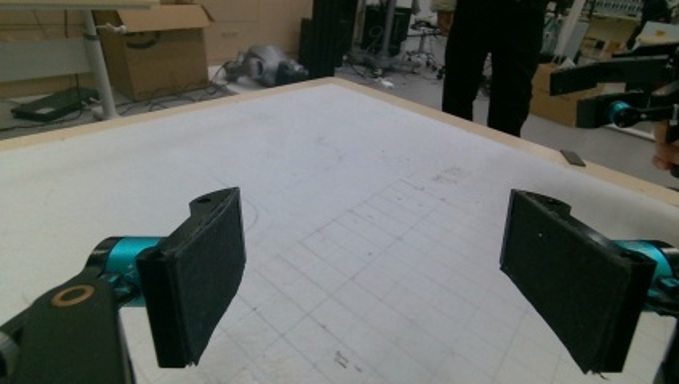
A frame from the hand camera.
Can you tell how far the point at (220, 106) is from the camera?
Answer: 45.7 cm.
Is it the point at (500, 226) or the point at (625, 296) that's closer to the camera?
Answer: The point at (625, 296).
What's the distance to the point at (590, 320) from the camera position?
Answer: 6.9 cm.
